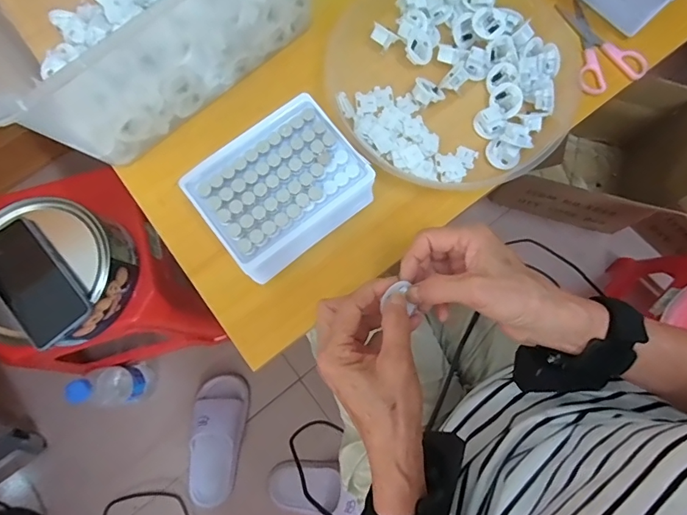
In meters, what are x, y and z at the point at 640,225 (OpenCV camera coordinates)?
(0.609, -0.065, 0.868)

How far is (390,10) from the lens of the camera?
451 millimetres

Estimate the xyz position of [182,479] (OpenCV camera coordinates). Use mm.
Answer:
(-294, 409, 854)

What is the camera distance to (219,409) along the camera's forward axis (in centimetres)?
81.6

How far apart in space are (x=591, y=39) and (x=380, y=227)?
30.0cm

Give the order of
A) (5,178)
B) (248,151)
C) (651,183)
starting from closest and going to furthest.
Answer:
(248,151) < (651,183) < (5,178)

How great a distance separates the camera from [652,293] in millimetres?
854

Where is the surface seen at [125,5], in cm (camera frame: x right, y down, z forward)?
(-20.7, -24.0, 43.3)

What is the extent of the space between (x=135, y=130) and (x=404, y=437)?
1.113 feet

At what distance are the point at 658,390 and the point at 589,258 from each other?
650mm

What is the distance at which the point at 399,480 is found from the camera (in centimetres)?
27.8

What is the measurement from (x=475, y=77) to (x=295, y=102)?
188 mm

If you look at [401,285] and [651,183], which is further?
[651,183]

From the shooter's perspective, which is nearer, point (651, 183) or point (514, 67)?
point (514, 67)

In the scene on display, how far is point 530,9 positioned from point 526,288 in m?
0.297

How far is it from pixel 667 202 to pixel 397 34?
2.032ft

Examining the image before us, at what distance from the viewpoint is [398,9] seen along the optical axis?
442 millimetres

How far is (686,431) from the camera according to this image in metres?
0.234

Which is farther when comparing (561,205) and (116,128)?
(561,205)

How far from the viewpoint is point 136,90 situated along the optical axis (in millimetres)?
379

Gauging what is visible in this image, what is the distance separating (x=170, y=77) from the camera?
38.5cm

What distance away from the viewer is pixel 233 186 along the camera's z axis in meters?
0.360

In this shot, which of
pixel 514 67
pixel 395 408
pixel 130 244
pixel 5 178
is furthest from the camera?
pixel 5 178
